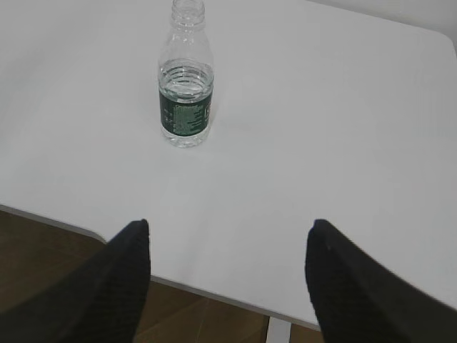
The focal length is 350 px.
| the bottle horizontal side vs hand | left |
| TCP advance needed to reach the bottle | 0.260 m |
